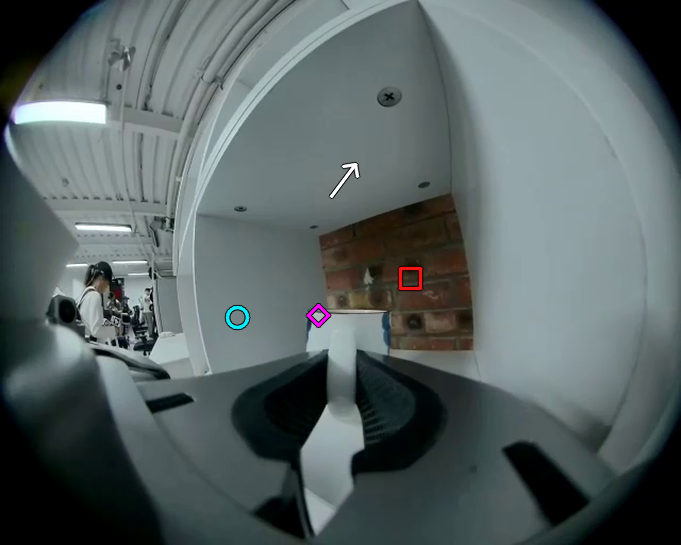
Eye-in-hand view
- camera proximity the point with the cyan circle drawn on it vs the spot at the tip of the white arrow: The spot at the tip of the white arrow.
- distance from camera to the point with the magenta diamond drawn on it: 0.123 meters.
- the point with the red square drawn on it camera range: 0.314 meters.
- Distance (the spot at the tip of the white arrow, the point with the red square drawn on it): 0.248 meters.
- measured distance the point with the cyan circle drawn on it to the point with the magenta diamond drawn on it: 0.132 meters.
